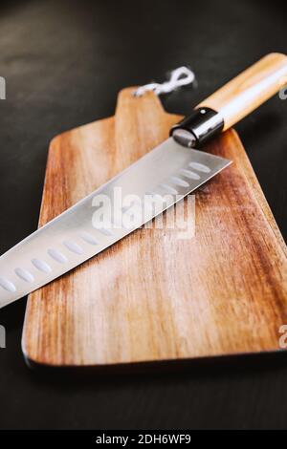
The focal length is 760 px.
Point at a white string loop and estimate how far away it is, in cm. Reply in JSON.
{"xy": [170, 84], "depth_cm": 65.8}
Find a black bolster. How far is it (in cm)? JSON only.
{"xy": [201, 124], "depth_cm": 55.8}
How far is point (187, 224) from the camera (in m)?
0.510
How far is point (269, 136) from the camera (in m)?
0.604
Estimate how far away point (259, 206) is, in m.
0.519
